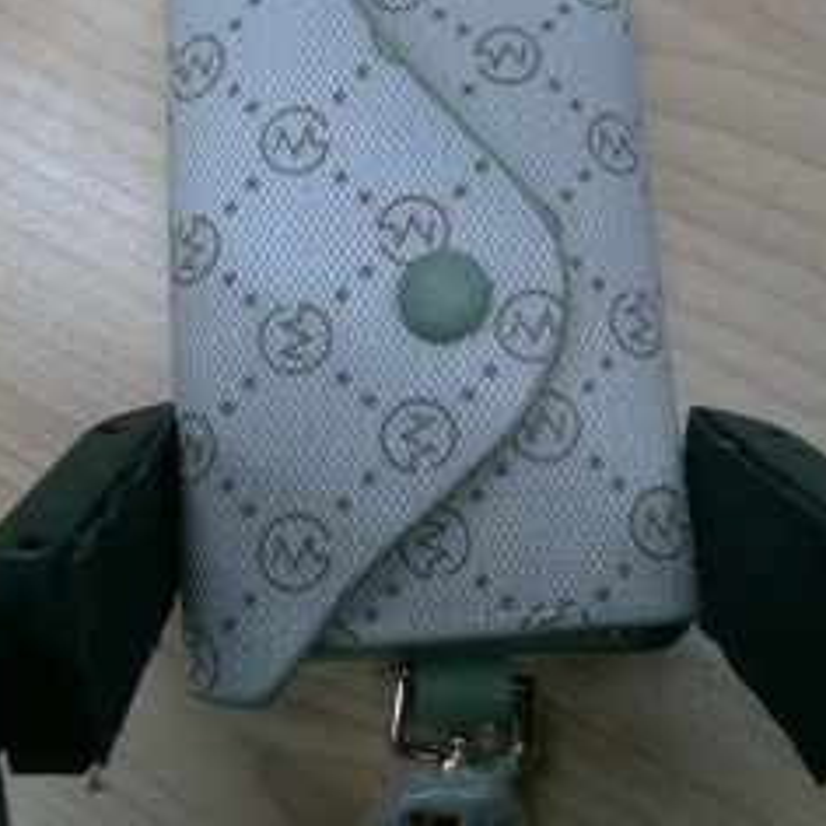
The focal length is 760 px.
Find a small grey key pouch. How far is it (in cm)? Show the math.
Pixel: (421, 337)
Edge pixels: (177, 346), (660, 329)
Span in pixels = √((660 - 177)² + (346 - 329)²) = 483 px
Physical span ≈ 5.6 cm
Depth = focal length × physical span / span in pixels = 760 × 5.6 / 483 = 8.8 cm
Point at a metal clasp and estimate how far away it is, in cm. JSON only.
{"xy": [404, 712], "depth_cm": 9.4}
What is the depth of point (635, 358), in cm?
8.9
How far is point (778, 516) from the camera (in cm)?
7.1
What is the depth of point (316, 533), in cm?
7.7
